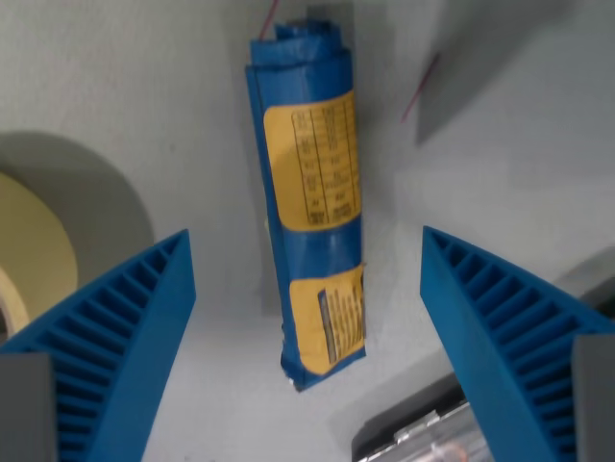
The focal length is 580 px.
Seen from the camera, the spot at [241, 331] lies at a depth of 28 cm.
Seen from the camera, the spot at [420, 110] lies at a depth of 23 cm.
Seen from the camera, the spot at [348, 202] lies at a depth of 22 cm.
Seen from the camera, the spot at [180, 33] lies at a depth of 22 cm.
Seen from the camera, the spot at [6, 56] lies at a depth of 23 cm.
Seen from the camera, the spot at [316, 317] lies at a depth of 24 cm.
